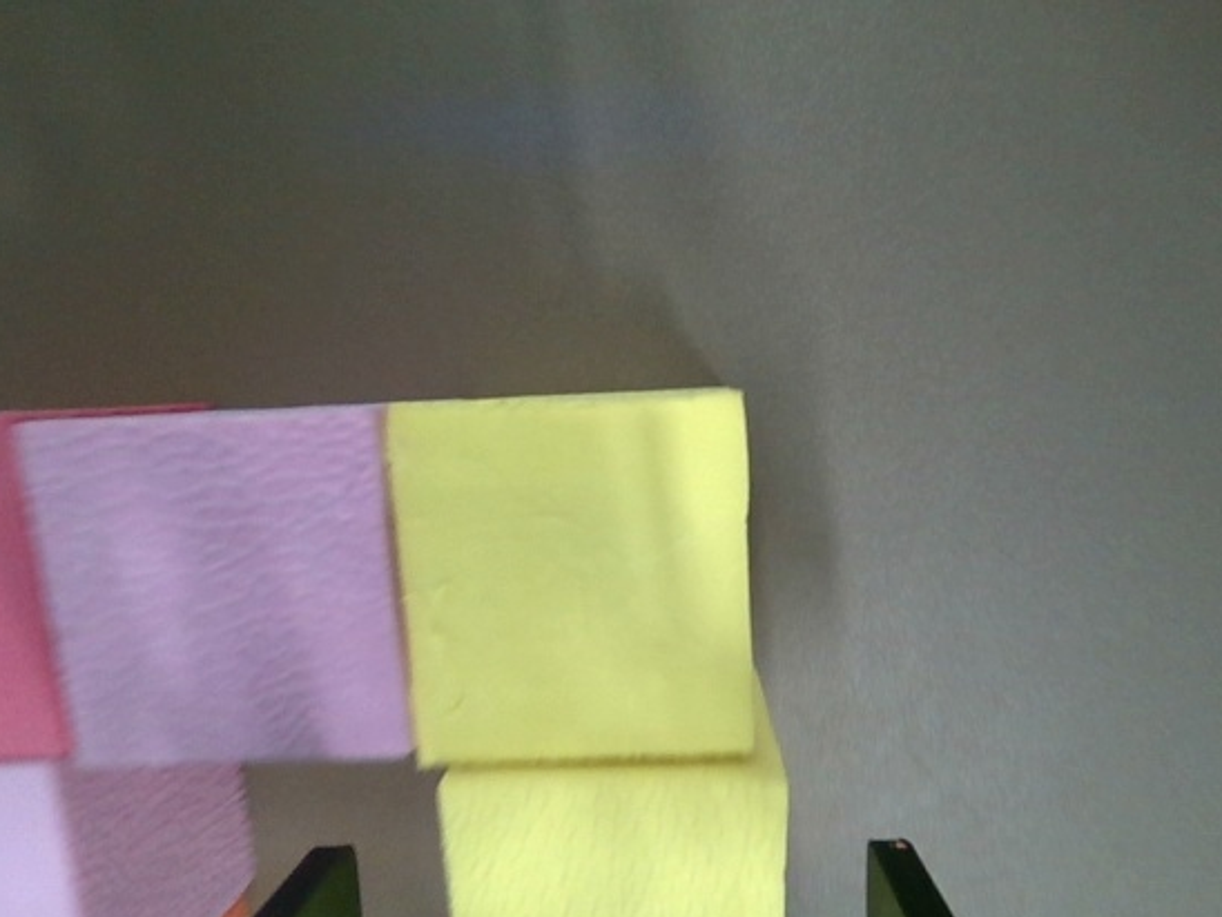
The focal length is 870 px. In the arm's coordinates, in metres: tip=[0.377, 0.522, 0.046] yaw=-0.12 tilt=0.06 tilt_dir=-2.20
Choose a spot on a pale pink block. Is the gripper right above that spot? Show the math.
Pale pink block: pixel (210, 587)
Going straight down, the gripper lands at: (615, 853)
Gap right in the image: about -0.063 m
Gap up in the image: about 0.056 m
Image right, in the arm's axes = (cos(yaw), sin(yaw)) = (cos(-0.12), sin(-0.12)) = (0.993, -0.120)
Image up, in the arm's axes = (-sin(yaw), cos(yaw)) = (0.120, 0.993)
Move = gap right * image right + gap up * image up = -0.063 * (0.993, -0.120) + 0.056 * (0.120, 0.993) = (-0.056, 0.063) m
New position = tip + move = (0.377, 0.522) + (-0.056, 0.063) = (0.321, 0.585) m
Distance to move = sqrt((-0.056)^2 + 0.063^2) = 0.084 m
Lined up (within 0.02 m)? 0.084 >= 0.02, so no
